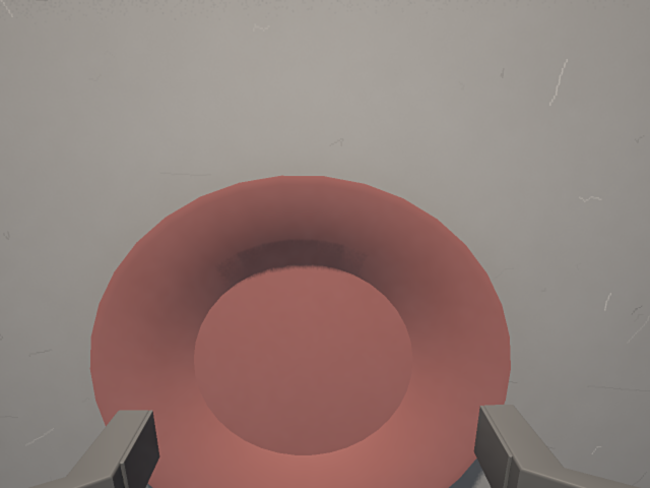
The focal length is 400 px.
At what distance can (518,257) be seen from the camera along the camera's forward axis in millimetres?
157

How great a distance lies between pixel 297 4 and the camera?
0.429ft

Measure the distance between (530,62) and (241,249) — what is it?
11.9cm

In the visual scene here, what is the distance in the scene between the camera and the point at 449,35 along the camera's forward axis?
134 mm

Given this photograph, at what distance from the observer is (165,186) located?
0.147 meters

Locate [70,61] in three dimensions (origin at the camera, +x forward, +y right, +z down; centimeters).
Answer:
(13.4, -8.5, -6.1)

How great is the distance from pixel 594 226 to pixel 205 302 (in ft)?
0.501

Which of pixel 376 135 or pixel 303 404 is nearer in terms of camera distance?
pixel 376 135

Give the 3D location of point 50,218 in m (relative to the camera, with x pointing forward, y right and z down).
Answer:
(0.149, -0.102, -0.010)

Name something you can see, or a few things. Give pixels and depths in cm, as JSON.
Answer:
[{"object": "plate", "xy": [303, 340], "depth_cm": 16.1}]

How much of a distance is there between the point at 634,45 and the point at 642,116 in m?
0.024

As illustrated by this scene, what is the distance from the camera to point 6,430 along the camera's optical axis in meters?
0.175

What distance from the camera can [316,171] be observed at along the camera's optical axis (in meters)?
0.146

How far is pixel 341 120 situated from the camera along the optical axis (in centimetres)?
14.1

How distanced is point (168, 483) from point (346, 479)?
0.075m

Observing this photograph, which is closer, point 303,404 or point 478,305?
point 478,305

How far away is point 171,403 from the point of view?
0.162 m
